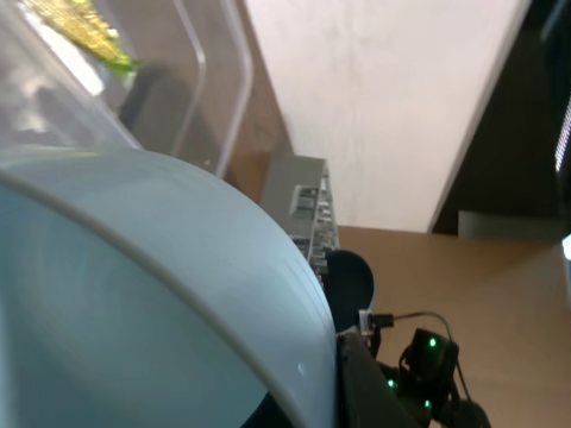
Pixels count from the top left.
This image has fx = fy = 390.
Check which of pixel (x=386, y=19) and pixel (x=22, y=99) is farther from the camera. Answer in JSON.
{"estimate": "pixel (x=386, y=19)"}
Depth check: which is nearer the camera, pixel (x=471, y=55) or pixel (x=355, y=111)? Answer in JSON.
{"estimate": "pixel (x=471, y=55)"}
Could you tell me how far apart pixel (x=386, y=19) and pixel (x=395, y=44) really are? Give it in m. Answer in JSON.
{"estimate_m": 0.047}
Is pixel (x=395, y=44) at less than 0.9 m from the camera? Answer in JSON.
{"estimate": true}
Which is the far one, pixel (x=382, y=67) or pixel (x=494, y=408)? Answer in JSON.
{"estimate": "pixel (x=494, y=408)"}
